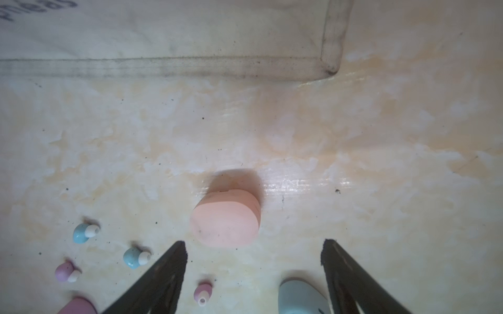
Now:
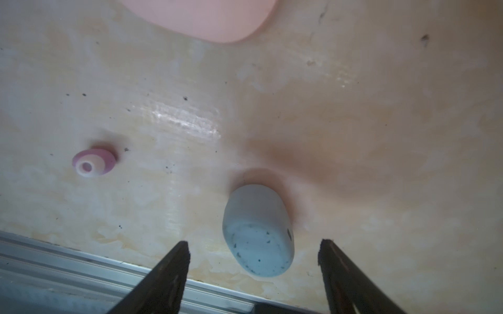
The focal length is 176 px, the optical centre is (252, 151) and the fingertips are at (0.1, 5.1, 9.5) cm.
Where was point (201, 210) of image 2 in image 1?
[266, 303]
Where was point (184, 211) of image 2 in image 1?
[256, 306]
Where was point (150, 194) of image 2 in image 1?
[234, 300]
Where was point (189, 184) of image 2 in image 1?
[253, 289]
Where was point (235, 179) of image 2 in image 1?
[277, 279]
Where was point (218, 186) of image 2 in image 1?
[269, 286]
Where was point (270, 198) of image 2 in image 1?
[303, 288]
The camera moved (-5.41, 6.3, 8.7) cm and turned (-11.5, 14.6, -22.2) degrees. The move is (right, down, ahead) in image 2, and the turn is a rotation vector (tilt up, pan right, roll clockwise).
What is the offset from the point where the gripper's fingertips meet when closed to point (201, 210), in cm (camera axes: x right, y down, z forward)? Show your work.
Same point in image 1: (266, 303)
Lens distortion: small, but non-square pixels can throw off triangulation
Depth ≈ 13.2 cm
Right of the camera ≈ -3.9 cm
Down from the camera ≈ 4.1 cm
Offset = (right, down, depth) - fingertips = (-3.9, 4.1, 13.2) - (0.1, 5.1, 9.5) = (-4.0, -1.0, 3.7) cm
Would the fingertips close on that exact spot? no
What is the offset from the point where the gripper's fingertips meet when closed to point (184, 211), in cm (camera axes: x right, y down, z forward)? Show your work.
Same point in image 1: (256, 306)
Lens distortion: small, but non-square pixels can throw off triangulation
Depth ≈ 13.4 cm
Right of the camera ≈ -5.3 cm
Down from the camera ≈ 4.3 cm
Offset = (right, down, depth) - fingertips = (-5.3, 4.3, 13.4) - (0.1, 5.1, 9.5) = (-5.4, -0.8, 3.9) cm
Would the fingertips close on that exact spot? no
